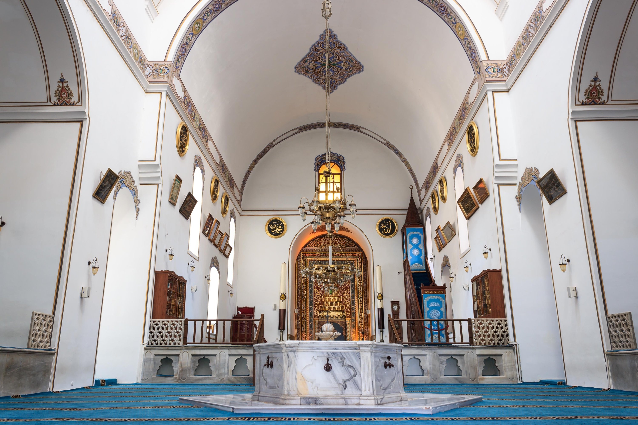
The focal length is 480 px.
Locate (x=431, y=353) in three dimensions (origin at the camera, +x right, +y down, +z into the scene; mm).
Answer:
(1775, 2213, 7629)

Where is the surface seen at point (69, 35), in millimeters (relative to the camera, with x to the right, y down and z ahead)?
(-2986, -2114, 5797)

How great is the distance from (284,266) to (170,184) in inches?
133

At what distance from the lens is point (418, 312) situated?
11156 millimetres

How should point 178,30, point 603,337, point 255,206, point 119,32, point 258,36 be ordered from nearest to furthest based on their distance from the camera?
point 603,337 < point 119,32 < point 178,30 < point 258,36 < point 255,206

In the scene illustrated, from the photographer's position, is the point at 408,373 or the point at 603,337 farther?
the point at 408,373

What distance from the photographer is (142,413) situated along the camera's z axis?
137 inches

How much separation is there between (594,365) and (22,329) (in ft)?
21.2

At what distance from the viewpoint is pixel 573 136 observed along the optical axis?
601 centimetres

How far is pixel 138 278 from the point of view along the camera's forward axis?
7562 mm

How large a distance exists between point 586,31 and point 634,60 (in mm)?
684

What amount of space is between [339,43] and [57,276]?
7.92 metres

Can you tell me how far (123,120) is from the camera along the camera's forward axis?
7.32m

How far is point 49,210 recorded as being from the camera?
5746mm

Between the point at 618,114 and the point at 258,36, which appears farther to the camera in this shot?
the point at 258,36

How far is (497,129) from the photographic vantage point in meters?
7.89

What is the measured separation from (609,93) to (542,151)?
113 cm

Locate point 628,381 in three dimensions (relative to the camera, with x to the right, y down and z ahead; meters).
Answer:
(3.18, 1.74, 4.98)

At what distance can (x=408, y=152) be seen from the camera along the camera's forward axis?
1412cm

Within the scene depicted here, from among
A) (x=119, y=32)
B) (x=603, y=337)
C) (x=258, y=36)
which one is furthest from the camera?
(x=258, y=36)

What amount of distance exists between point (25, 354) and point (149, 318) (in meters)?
2.61

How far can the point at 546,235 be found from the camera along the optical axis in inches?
269

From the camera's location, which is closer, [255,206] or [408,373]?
[408,373]
